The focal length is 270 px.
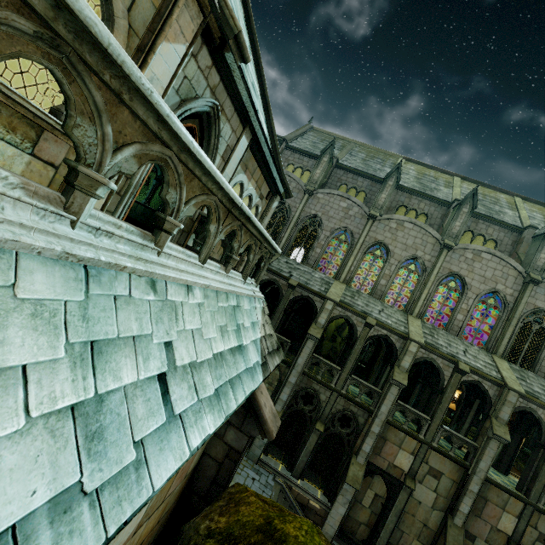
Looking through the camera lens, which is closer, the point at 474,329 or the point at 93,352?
the point at 93,352

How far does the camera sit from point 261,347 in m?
5.84

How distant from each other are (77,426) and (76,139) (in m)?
1.76

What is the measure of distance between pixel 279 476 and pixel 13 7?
22.1 m

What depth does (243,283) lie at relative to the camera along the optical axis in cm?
568

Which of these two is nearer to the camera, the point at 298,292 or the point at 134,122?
the point at 134,122

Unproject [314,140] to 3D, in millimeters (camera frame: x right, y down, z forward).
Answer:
(4863, -15277, 31438)

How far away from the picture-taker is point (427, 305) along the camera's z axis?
21.1m

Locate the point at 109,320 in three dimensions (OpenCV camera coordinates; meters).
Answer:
(-1.22, 0.36, 2.03)

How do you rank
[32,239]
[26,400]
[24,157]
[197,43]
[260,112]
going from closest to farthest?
[26,400], [32,239], [24,157], [197,43], [260,112]

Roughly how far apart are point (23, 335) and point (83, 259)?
24.0 inches

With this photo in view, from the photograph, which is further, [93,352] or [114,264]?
[114,264]

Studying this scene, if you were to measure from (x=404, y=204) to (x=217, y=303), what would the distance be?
2645 cm

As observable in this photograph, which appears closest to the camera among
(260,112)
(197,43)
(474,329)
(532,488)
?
(197,43)

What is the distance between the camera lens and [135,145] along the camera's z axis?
208cm

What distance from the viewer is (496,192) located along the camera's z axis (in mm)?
28406

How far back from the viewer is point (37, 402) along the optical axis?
145 centimetres

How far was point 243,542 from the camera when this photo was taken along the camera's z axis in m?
3.60

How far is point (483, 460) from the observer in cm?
1603

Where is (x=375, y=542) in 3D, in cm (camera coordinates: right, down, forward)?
(633, 1667, 1680)

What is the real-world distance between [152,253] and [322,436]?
20.0 meters

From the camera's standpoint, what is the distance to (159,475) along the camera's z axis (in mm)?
2070

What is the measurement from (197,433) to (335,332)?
34160 mm
